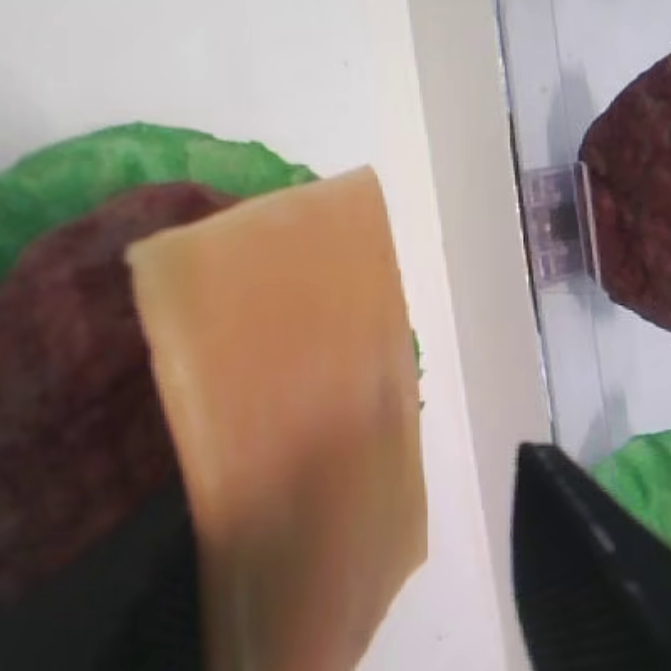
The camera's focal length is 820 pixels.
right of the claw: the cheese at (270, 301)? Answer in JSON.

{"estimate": false}

